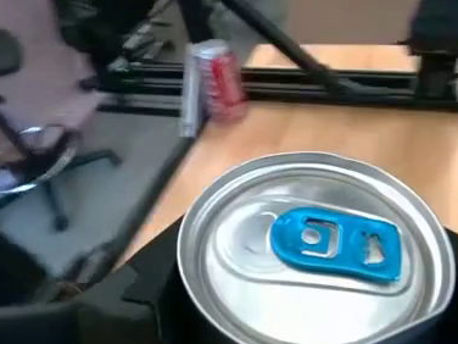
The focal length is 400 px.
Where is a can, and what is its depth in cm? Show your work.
Location: (316, 260)
Edge pixels: (180, 271), (453, 271)
Size in pixels = 453 - 180 = 273 px
True size ~ 5.5 cm
Distance = focal length * true size / size in pixels = 400 * 5.5 / 273 = 8.1 cm
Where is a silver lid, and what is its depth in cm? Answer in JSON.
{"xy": [300, 316], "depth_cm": 6.9}
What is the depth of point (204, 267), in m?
0.08
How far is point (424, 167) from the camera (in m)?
0.53
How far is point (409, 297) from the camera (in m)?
0.07
